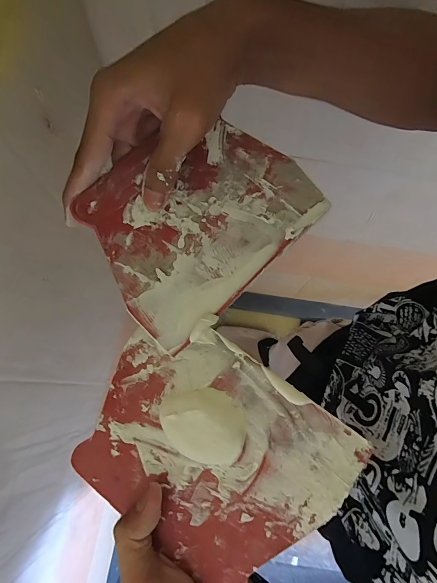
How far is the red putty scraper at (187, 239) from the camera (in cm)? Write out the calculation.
Endpoints: (128, 311), (295, 162)
Physical size ≈ 16.9 cm
Apparent size = √((295 - 128)² + (311 - 162)²) = 224 px
Focal length ≈ 320 px
Depth = focal length · physical size / apparent size = 320 · 16.9 / 224 = 24.1 cm
